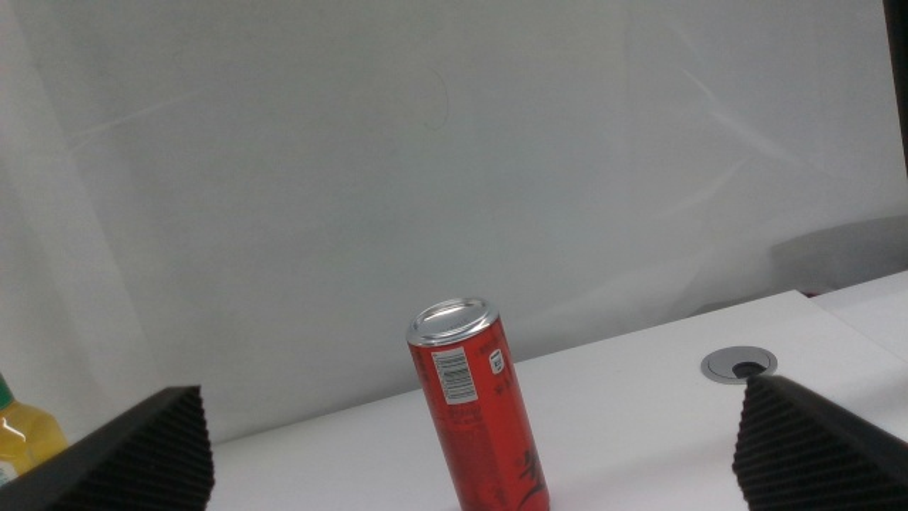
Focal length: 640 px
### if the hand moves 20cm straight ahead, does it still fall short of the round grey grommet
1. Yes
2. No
1

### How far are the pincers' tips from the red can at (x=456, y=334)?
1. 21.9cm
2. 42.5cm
1

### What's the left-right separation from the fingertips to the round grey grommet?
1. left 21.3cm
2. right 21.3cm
2

